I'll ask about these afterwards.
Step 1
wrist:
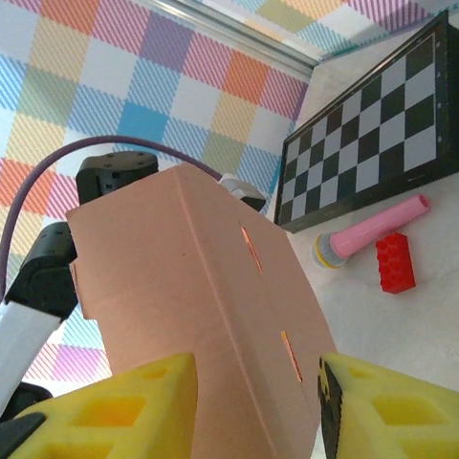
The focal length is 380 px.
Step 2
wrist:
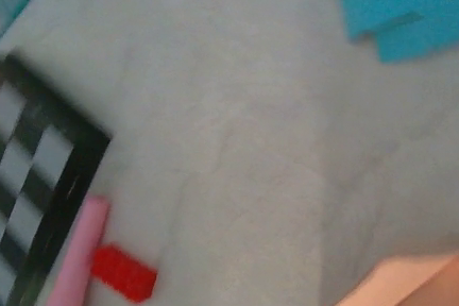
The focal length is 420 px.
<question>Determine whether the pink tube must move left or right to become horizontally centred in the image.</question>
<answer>Right.</answer>
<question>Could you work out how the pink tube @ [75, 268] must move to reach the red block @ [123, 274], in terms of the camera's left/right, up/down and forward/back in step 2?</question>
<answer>55 millimeters to the right, 3 millimeters down and 17 millimeters back.</answer>
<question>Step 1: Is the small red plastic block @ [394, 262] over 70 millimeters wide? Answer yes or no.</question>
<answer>No.</answer>
